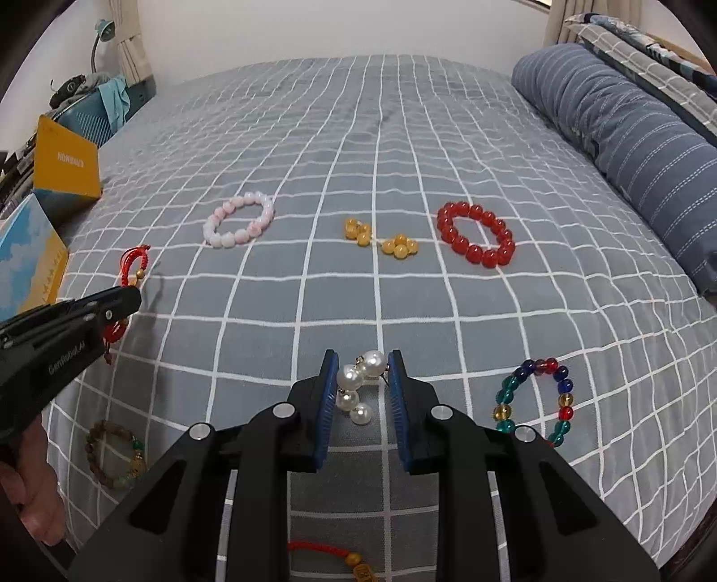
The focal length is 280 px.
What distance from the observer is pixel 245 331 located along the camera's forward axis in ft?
0.529

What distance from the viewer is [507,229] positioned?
8.65 inches

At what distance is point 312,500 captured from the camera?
4.22 inches

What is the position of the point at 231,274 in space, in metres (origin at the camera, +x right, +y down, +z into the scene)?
(-0.100, -0.013, 0.189)

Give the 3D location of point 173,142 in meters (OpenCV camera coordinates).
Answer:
(-0.422, -0.328, 0.429)

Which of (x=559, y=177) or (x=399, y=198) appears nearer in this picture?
(x=399, y=198)

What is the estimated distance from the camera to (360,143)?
350 millimetres

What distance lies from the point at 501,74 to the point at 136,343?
1208 mm

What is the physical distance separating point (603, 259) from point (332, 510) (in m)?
0.319

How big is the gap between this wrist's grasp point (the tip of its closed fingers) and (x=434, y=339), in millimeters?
53

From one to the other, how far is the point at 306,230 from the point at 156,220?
19.6 cm

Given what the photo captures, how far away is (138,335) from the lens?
0.154 m

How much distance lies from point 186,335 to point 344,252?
0.425ft

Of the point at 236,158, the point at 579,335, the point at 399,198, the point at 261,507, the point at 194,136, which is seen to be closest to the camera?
the point at 261,507

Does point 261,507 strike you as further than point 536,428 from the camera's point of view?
No

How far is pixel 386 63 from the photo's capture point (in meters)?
0.657

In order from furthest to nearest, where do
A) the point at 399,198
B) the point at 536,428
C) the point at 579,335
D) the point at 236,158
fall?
the point at 236,158 > the point at 399,198 > the point at 579,335 > the point at 536,428

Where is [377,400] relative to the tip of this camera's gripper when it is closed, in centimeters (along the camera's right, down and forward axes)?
(0.5, 2.2, 1.2)

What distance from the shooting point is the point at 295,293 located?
0.591 feet

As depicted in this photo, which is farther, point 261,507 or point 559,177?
point 559,177

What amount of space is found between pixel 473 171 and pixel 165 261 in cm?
35.7

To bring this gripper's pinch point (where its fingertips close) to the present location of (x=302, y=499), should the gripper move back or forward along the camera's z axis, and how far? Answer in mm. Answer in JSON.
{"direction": "back", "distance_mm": 22}

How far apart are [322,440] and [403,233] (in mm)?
181

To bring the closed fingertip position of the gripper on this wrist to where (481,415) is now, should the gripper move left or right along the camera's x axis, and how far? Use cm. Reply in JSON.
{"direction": "right", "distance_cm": 6.4}

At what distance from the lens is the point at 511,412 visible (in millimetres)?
136

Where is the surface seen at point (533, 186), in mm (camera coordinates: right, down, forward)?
(219, -139, 296)

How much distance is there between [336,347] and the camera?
159 mm
